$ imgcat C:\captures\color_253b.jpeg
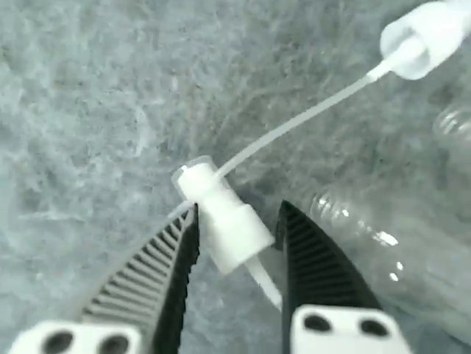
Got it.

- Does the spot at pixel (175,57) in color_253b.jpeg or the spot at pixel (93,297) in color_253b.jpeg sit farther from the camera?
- The spot at pixel (175,57) in color_253b.jpeg sits farther back.
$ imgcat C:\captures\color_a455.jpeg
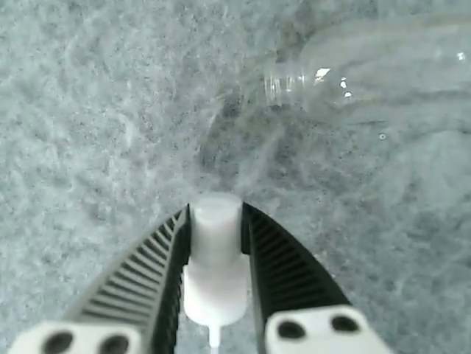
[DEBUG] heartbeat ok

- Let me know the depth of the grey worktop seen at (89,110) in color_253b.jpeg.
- Roughly 0.125m.
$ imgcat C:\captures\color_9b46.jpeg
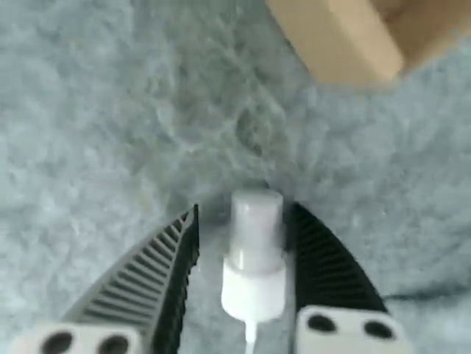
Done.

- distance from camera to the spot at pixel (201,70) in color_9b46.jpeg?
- I'd estimate 0.111m.
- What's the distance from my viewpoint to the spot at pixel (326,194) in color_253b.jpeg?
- Roughly 0.138m.
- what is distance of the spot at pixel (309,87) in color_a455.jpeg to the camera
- 0.158m from the camera.
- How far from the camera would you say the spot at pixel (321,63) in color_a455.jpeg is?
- Estimated at 0.156m.
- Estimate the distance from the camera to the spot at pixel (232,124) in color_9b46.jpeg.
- 0.117m from the camera.
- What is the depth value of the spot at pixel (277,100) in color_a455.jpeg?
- Depth: 0.160m.
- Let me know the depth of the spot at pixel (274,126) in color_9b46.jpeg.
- 0.118m, roughly.
